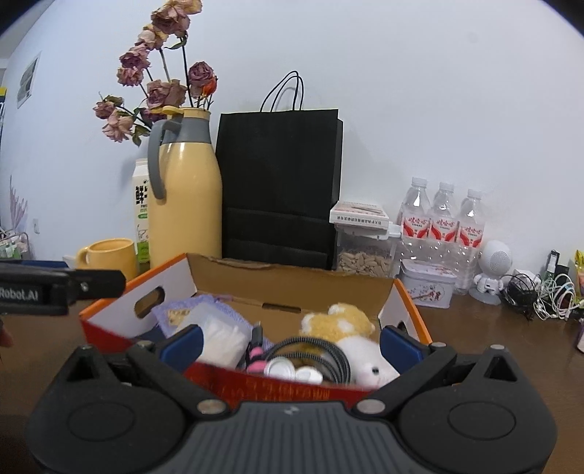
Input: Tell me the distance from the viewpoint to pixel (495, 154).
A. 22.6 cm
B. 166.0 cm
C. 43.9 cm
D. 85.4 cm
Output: C
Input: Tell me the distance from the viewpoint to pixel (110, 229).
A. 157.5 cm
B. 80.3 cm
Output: B
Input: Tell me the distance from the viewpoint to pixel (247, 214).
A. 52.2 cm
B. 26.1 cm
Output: A
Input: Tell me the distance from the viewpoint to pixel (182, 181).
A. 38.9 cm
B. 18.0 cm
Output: A
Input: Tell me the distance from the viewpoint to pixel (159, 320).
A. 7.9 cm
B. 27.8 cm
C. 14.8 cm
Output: B
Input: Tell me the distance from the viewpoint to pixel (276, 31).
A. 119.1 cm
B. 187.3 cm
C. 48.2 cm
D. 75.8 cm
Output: C
